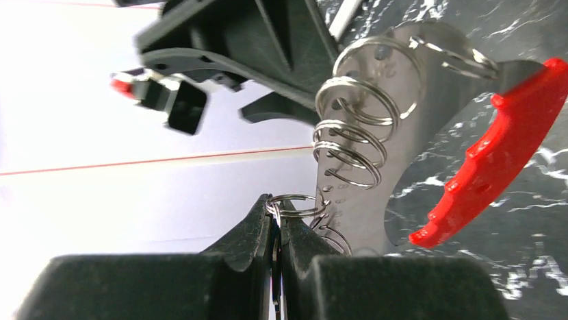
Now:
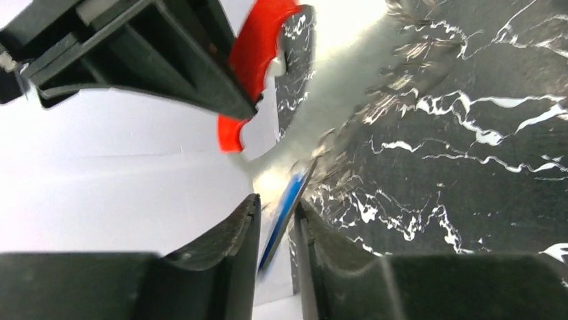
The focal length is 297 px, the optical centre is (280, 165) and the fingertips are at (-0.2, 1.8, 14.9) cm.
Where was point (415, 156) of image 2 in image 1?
[501, 210]
